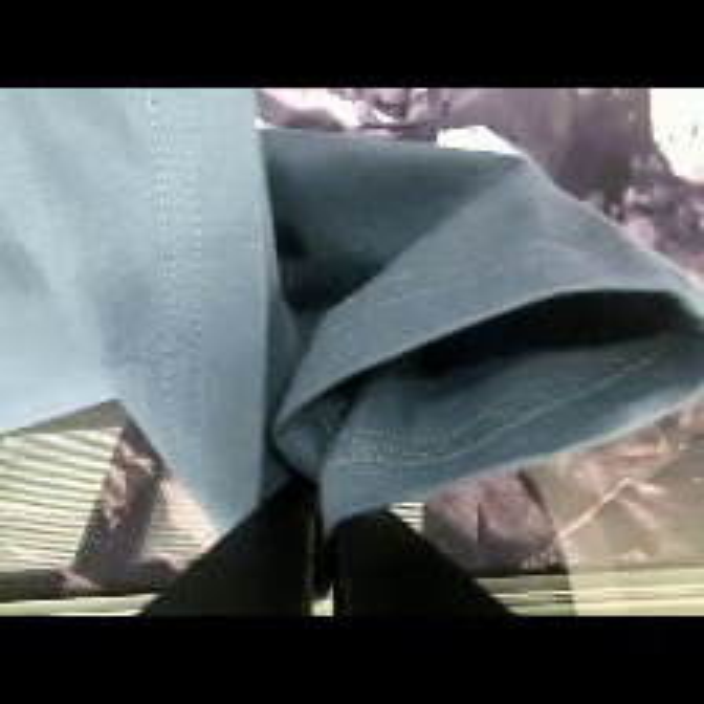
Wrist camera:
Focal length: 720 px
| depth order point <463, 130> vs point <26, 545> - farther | point <26, 545> |
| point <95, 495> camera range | 27.5 cm |
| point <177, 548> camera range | 29.5 cm |
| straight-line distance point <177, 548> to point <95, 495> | 4.2 cm |
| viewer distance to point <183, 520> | 28.4 cm |
